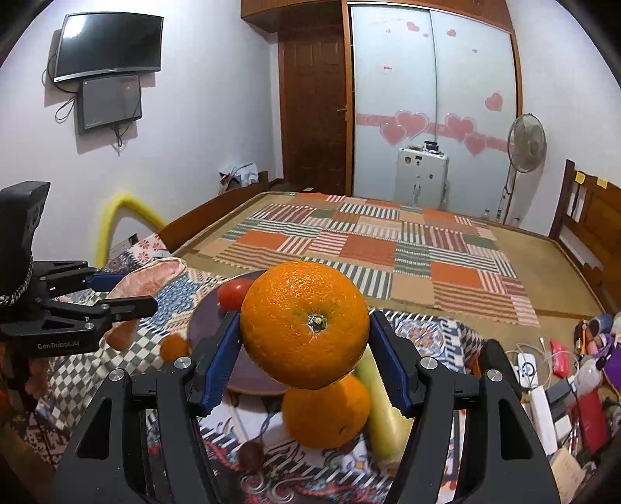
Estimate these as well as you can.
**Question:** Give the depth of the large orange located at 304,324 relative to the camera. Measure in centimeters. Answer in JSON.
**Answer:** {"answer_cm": 9.6}

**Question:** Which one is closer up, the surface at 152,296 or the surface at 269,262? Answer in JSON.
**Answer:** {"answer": "surface at 152,296"}

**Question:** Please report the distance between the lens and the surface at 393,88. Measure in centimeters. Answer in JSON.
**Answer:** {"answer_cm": 148.6}

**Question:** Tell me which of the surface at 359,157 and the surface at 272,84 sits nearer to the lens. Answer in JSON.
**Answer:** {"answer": "surface at 359,157"}

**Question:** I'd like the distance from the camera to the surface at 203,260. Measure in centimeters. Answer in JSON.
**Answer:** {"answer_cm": 77.0}

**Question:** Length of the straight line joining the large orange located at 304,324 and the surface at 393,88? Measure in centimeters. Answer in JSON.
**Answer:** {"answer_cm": 209.9}

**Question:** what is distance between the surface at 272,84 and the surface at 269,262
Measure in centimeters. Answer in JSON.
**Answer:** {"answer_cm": 256.9}

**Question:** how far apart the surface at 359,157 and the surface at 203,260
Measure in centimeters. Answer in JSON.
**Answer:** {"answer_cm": 164.7}

